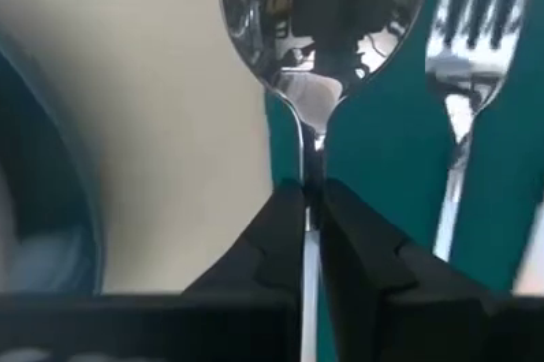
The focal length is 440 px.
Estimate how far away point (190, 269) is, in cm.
20.5
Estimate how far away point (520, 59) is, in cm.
14.1
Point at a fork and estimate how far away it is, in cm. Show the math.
Pixel: (470, 51)
Edges: (425, 57), (503, 82)
Apparent size = √((503 - 425)² + (82 - 57)²) = 82 px
Physical size ≈ 2.7 cm
Distance from the camera = focal length · physical size / apparent size = 440 · 2.7 / 82 = 14.5 cm
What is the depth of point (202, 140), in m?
0.183
